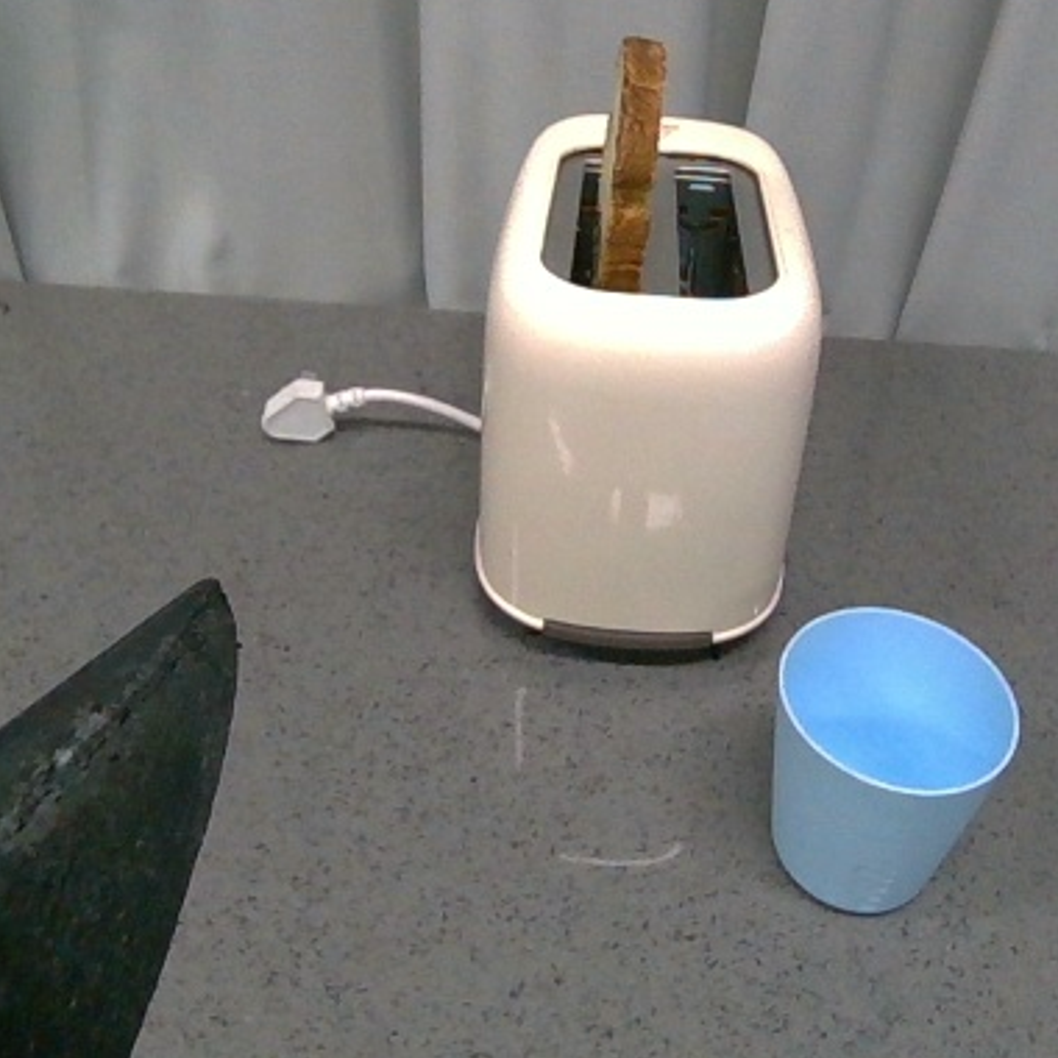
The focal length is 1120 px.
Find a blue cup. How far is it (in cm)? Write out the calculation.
Location: (897, 716)
Edge pixels: (890, 907), (901, 610)
Apparent span = √((901 − 890)² + (907 − 610)²) = 297 px
Physical span ≈ 10.0 cm
Distance = focal length × physical span ÷ apparent span = 1120 × 10.0 ÷ 297 = 37.7 cm
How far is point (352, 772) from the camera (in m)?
0.423
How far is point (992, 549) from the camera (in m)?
0.556
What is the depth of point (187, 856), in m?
0.090
